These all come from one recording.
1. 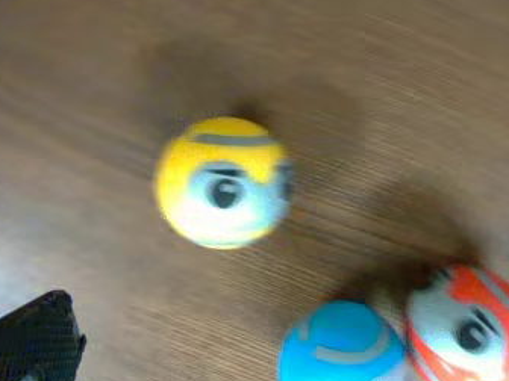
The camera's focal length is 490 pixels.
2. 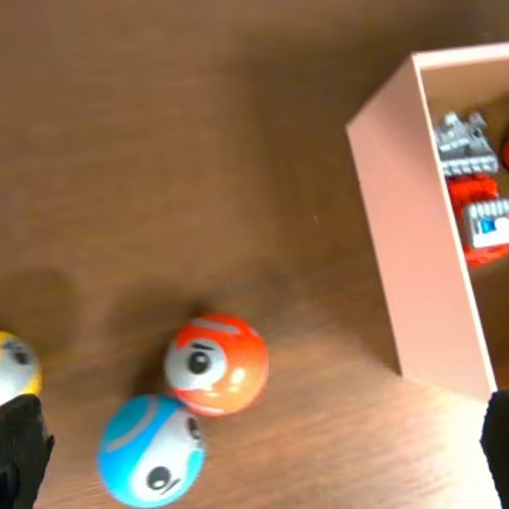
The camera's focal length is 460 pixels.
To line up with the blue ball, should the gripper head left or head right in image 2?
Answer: left
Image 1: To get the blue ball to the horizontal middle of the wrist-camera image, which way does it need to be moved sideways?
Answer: left
